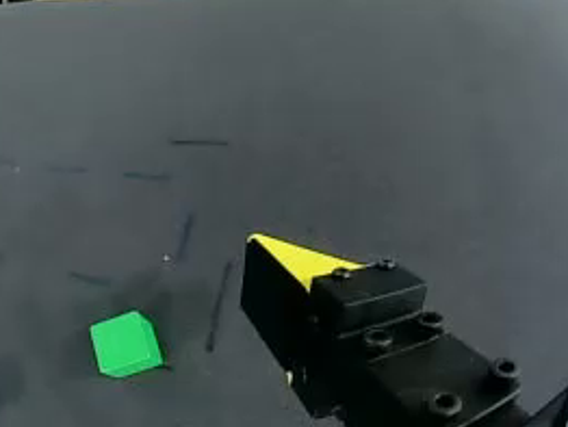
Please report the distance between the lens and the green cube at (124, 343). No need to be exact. 240 mm
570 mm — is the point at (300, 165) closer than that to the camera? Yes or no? yes
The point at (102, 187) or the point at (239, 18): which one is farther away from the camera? the point at (239, 18)
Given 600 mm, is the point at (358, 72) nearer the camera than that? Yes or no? yes
